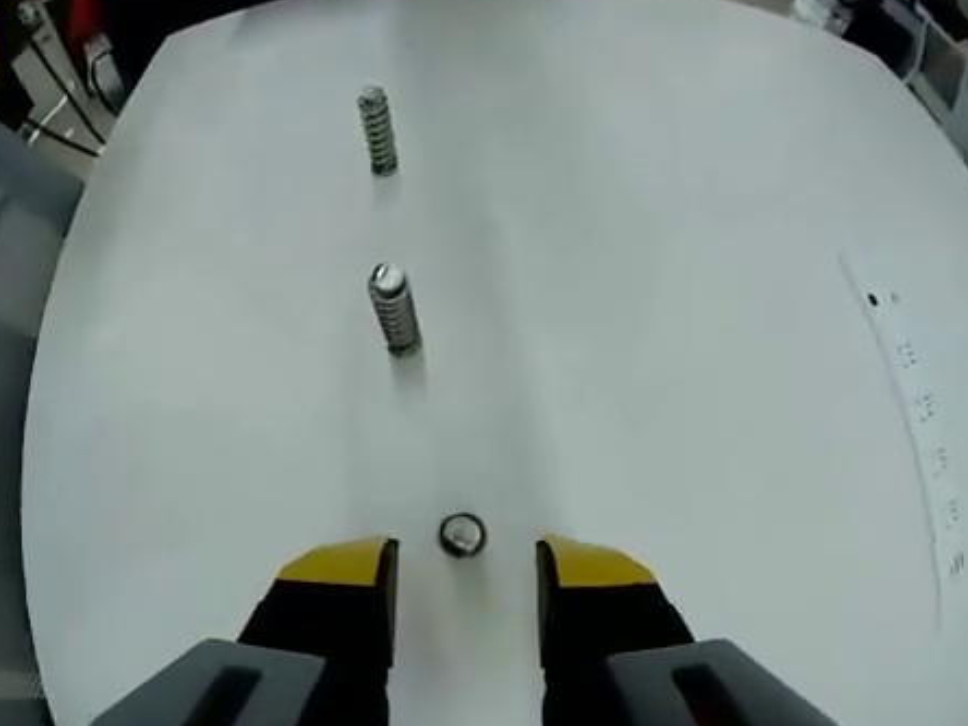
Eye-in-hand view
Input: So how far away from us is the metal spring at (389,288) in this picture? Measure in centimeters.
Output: Roughly 16.5 centimetres from the viewpoint.
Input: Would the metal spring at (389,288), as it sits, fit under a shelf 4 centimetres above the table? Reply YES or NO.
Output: NO
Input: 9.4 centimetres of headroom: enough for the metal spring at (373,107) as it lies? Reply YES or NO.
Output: YES
